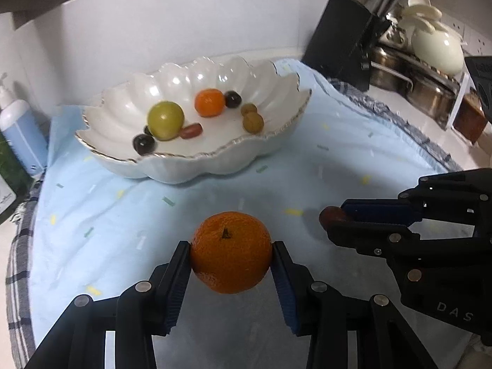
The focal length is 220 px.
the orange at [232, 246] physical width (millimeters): 42
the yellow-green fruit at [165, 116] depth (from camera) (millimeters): 237
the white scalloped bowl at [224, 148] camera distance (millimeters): 151
